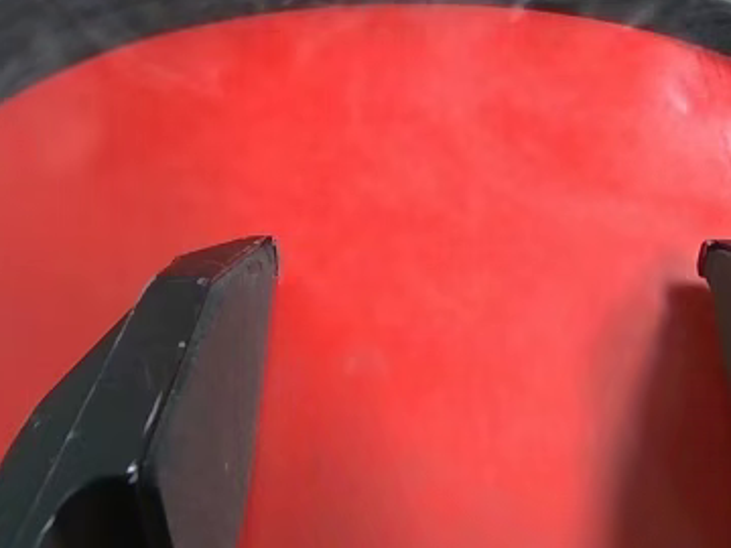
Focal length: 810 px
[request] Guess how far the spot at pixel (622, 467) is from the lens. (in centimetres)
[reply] 9.7 cm
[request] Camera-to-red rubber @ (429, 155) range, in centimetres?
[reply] 12.6 cm
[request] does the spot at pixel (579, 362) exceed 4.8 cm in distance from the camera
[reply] yes
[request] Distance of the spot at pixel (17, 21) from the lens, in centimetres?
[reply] 13.4 cm
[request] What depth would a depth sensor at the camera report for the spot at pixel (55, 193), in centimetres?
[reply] 12.3 cm
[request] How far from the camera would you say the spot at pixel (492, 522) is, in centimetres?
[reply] 9.4 cm
